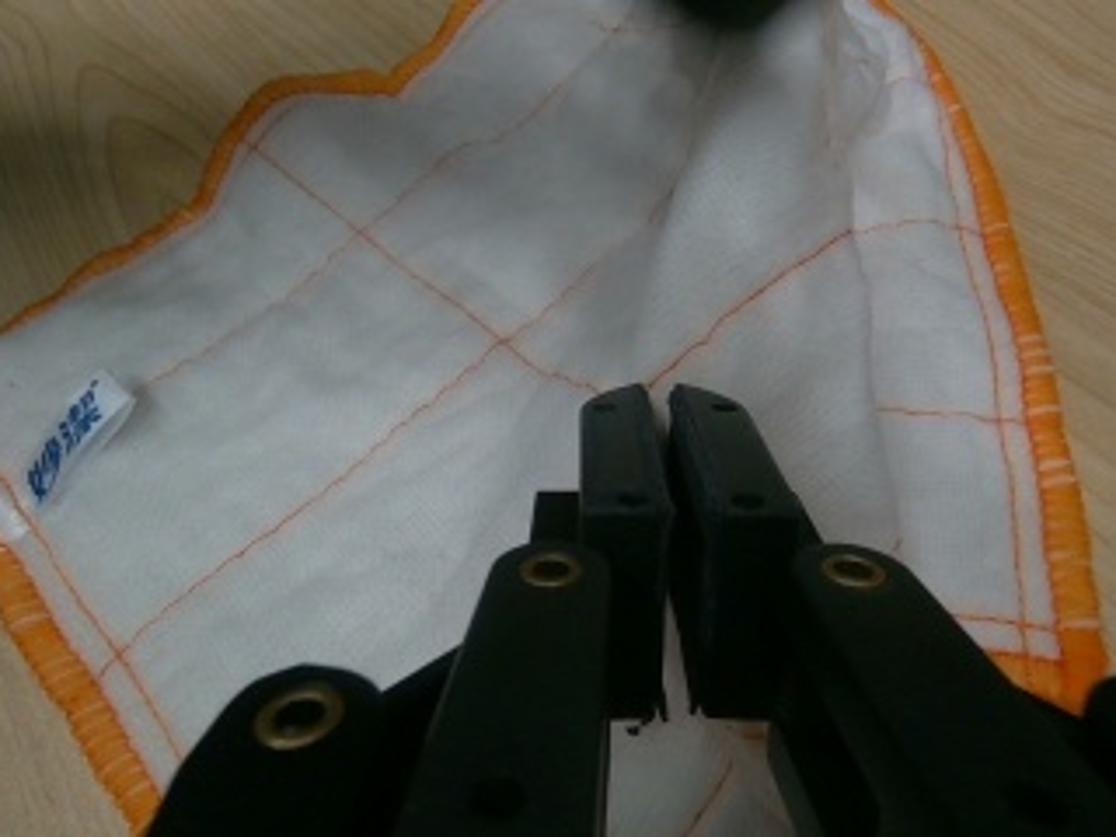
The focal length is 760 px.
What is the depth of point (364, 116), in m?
0.19
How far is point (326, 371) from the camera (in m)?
0.15
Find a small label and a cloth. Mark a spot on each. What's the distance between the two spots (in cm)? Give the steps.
Small label: pixel (95, 409), depth ≈ 15.1 cm
Cloth: pixel (622, 200), depth ≈ 17.0 cm
Gap across the image ≈ 11.7 cm
Depth gap = 17.0 - 15.1 = 1.9 cm
Straight-line distance = √(gap across the image² + depth gap²) = √(11.7² + 1.9²) = 11.9 cm
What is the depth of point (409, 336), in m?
0.15
